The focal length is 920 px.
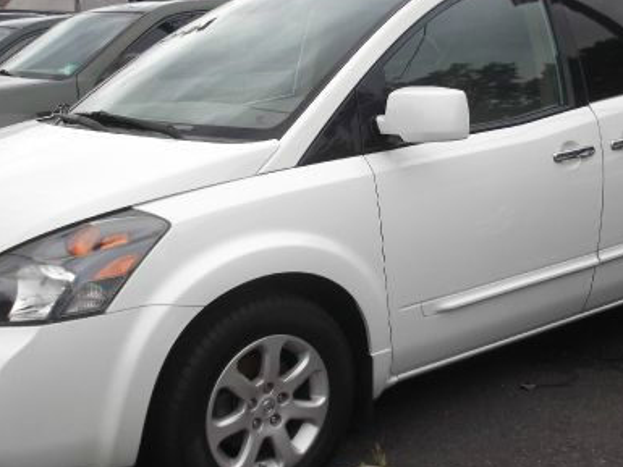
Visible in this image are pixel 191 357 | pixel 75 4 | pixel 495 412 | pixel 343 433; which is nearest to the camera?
pixel 191 357

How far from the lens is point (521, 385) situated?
3868mm

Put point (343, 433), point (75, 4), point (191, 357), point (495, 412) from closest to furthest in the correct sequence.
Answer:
point (191, 357) → point (343, 433) → point (495, 412) → point (75, 4)

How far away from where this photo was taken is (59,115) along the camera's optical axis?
3742 mm

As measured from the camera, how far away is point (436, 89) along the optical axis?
291 cm

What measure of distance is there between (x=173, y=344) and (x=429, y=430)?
127cm

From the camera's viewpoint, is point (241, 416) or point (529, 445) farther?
point (529, 445)

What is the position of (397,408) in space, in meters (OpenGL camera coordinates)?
(0.34, -0.69, -3.64)

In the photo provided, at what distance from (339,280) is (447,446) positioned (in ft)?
2.80

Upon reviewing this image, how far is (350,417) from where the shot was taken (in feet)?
10.0

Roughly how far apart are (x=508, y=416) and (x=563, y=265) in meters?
0.62

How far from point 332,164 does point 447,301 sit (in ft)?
2.15

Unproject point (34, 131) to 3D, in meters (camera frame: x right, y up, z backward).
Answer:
(-1.04, 0.38, -3.45)

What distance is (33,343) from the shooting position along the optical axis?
2.38 metres

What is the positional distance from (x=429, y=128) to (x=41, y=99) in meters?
3.49

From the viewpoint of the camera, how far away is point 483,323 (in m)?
3.35

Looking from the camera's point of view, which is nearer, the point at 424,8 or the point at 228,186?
the point at 228,186

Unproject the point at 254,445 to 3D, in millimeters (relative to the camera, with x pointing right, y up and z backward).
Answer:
(-172, -642, -2785)

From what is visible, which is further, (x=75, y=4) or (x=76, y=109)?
(x=75, y=4)

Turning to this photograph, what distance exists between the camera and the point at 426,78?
10.8 ft

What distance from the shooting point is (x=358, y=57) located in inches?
122

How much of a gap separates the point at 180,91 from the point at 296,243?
1.02m

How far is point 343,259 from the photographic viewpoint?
9.46ft
